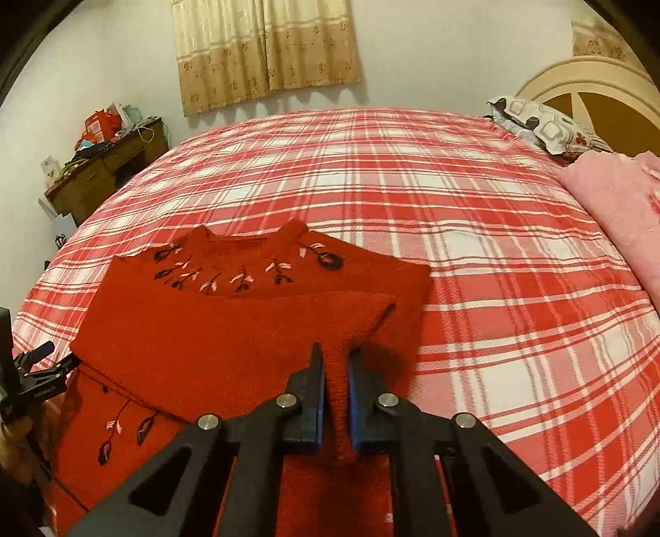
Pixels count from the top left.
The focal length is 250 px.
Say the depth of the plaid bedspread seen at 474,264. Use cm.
23.7 centimeters
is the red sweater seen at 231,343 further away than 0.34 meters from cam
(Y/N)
N
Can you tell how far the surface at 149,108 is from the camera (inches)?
59.1 inches
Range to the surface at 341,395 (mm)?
92 millimeters
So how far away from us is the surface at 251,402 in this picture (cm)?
14.1 centimeters
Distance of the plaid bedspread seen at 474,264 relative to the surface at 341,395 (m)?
0.215 meters
